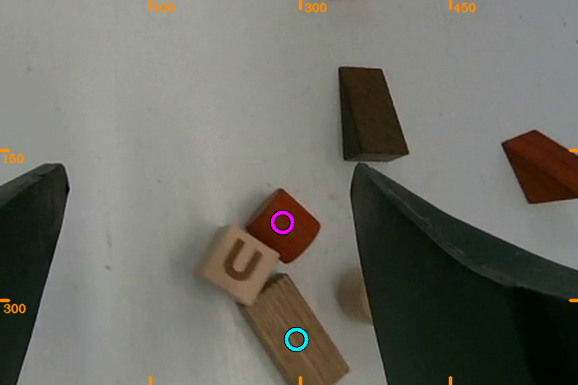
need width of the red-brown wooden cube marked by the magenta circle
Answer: 3.2 centimetres
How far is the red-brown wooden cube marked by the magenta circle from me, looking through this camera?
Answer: 27.6 centimetres
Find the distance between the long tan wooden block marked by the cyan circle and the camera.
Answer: 27.4 centimetres
